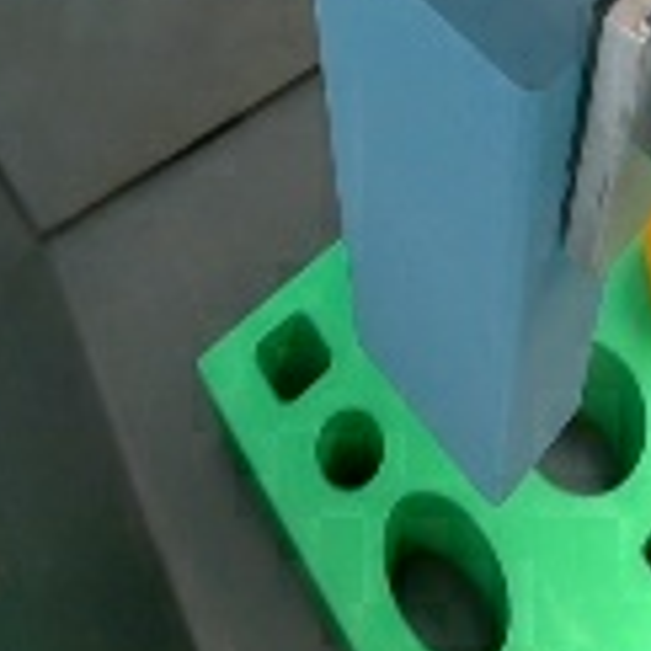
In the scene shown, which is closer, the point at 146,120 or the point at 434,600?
the point at 434,600

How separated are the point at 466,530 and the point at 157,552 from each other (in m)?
0.14

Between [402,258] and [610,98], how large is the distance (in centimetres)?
6.5

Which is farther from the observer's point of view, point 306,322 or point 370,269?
point 306,322

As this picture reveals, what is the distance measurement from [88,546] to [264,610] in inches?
3.00

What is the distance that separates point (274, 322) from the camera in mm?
355

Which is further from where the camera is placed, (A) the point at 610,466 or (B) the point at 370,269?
(A) the point at 610,466

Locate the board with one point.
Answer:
[434,461]

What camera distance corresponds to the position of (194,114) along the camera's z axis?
0.46 meters

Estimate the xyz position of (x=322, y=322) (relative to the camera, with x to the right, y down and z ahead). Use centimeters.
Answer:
(0.0, -0.1, 35.2)

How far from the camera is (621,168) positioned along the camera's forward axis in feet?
0.38

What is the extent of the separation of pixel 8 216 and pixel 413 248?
0.31 m

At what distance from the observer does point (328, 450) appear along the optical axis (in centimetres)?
34.7

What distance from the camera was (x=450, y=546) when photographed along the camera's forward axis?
0.34 metres

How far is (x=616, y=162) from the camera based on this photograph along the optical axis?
115 millimetres

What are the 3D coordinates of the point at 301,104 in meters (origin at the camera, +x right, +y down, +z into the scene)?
(-0.012, -0.093, 0.467)

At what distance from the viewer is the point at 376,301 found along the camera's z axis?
194 mm

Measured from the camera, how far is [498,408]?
0.17 m
